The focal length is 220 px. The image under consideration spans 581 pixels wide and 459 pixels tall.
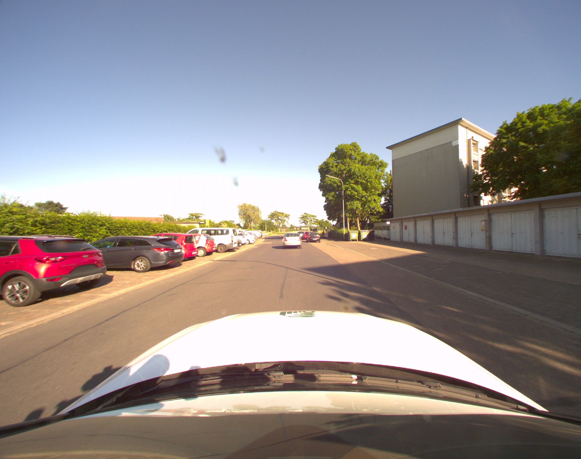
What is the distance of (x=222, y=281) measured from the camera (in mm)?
6716

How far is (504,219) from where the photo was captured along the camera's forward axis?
12827 millimetres

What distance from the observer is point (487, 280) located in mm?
6277

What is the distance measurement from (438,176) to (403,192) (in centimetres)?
583

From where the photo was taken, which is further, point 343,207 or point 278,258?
point 343,207

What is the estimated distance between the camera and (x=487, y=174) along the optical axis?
27.0m

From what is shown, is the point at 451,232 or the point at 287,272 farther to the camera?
the point at 451,232

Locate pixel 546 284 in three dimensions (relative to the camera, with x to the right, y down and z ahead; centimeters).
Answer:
(655, 144, 565)

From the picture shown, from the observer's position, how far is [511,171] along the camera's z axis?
24058 millimetres

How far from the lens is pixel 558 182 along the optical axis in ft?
56.3

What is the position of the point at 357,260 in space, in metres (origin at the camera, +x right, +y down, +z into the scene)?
(3.14, 1.62, 10.84)

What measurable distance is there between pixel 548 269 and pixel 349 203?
23.4m

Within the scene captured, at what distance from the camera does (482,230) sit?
47.0 feet

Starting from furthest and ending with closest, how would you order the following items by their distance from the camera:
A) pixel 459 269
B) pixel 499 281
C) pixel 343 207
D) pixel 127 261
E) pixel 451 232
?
pixel 343 207, pixel 451 232, pixel 127 261, pixel 459 269, pixel 499 281

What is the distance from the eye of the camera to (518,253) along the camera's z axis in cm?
1167

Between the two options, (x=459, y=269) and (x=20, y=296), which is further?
(x=459, y=269)

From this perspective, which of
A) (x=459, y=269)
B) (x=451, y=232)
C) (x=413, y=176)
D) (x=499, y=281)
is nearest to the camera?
(x=499, y=281)

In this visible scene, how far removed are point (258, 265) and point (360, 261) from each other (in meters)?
4.82

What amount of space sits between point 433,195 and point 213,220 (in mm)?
43318

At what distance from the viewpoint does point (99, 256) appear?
6.09 m

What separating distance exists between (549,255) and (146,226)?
25.5 meters

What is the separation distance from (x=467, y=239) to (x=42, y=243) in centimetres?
2114

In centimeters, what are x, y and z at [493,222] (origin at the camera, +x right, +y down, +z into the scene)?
(1240, -37, 1356)
